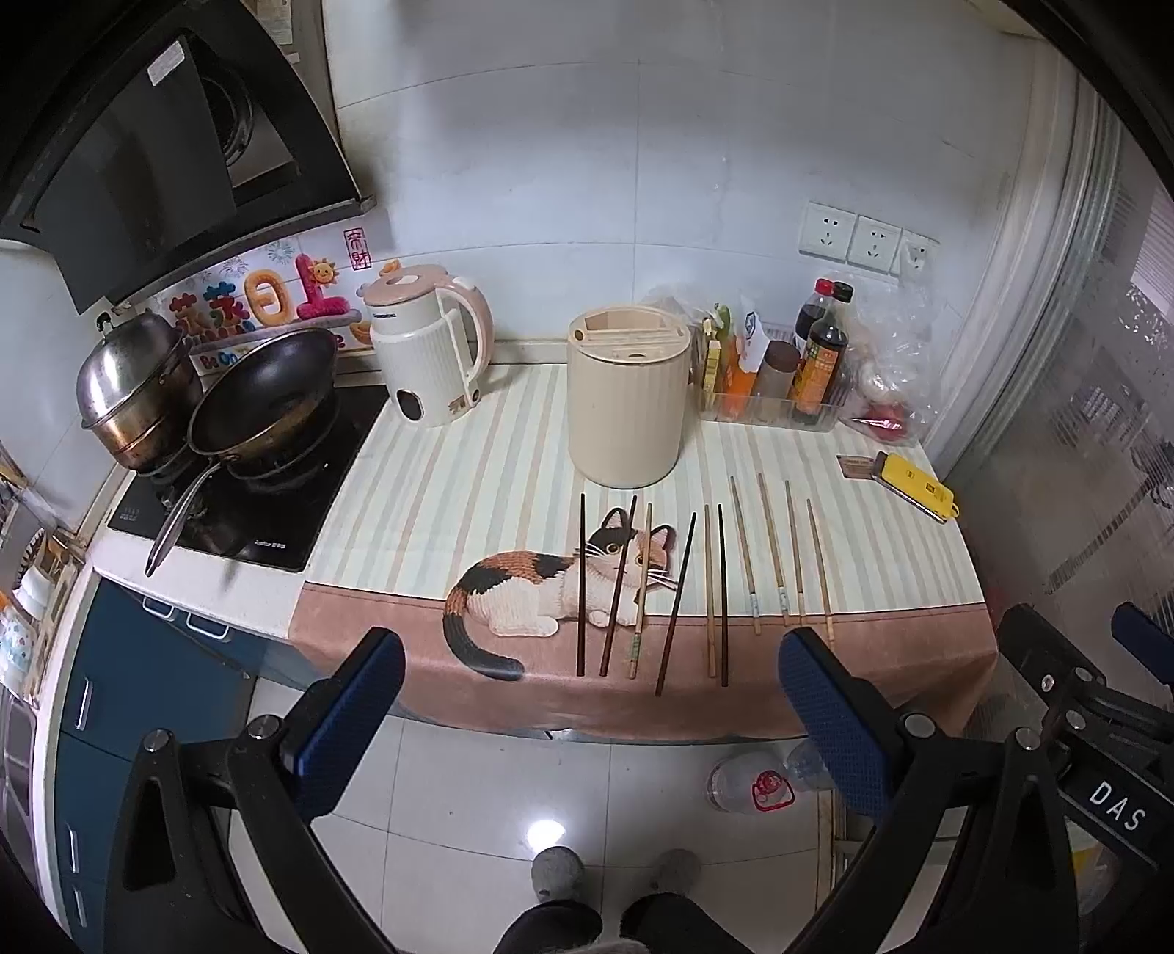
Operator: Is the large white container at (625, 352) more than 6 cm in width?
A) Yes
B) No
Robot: A
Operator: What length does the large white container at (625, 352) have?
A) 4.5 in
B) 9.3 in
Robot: B
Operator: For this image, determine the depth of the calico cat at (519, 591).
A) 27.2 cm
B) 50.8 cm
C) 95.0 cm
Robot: B
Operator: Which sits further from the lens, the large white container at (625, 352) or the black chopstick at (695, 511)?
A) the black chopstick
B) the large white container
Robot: A
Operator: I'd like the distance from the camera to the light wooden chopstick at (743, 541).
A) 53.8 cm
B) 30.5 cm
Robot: A
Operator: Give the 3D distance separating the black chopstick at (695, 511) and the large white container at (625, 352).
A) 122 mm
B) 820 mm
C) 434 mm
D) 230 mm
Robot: D
